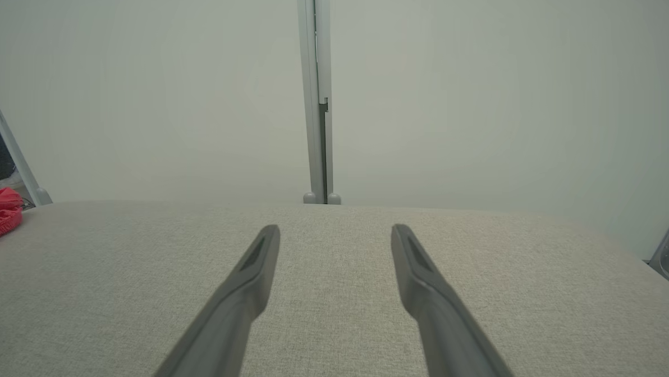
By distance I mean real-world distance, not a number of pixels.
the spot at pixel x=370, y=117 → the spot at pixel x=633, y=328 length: 23.4 in.
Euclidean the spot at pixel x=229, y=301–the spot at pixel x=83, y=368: 9.8 in.
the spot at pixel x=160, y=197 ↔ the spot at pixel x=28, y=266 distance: 23.2 in.
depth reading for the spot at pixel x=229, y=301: 2.7 in.
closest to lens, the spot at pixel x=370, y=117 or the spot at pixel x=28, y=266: The spot at pixel x=28, y=266.
